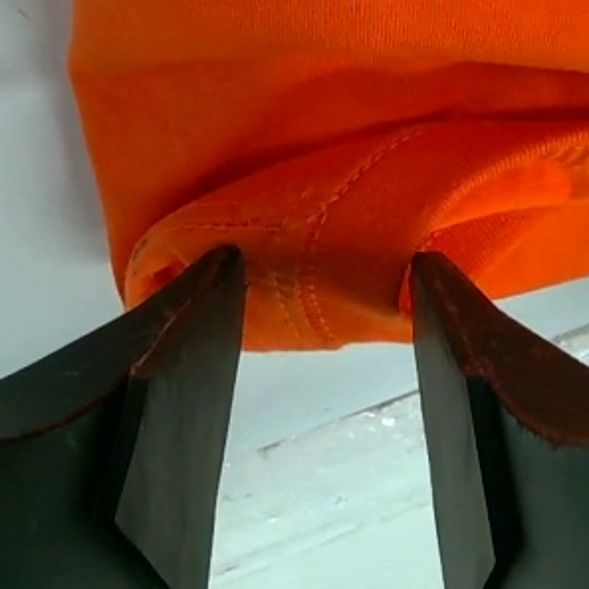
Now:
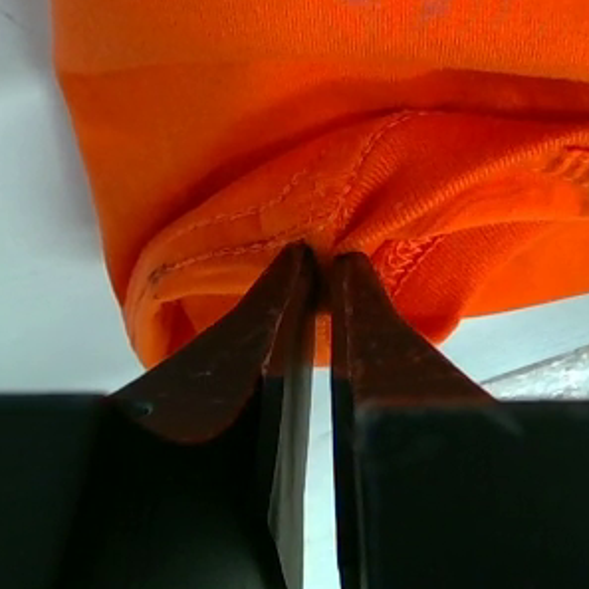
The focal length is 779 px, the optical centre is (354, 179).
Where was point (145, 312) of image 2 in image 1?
hidden
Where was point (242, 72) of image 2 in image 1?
[268, 67]
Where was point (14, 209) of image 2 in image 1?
[18, 209]
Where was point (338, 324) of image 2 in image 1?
on the gripper
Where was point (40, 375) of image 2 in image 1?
hidden
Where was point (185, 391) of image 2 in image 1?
on the gripper
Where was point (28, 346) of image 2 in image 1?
[25, 349]
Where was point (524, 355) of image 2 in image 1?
hidden
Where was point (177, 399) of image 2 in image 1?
on the gripper
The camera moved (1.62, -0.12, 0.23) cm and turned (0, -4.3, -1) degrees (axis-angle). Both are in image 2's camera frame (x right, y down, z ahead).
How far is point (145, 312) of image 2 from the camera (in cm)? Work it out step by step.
In image 1: hidden, so can't triangulate
Depth by eye ≈ 16.7 cm
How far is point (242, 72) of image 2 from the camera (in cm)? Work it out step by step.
In image 1: (268, 67)
Lens distortion: small
Corrected for the turn = (268, 67) rotated by (0, 4.3, 1) degrees = (329, 67)
Disparity in x = 329 - 242 = 87 px
Pixels from centre = 329 - 354 = -25 px
Depth = (focal length * move right - pixels from centre * move ahead) / disparity = (779 * 1.62 - (-25) * 0.23) / 87 = (1261.98 - (-5.75)) / 87 = 1267.73 / 87 = 14.6 cm
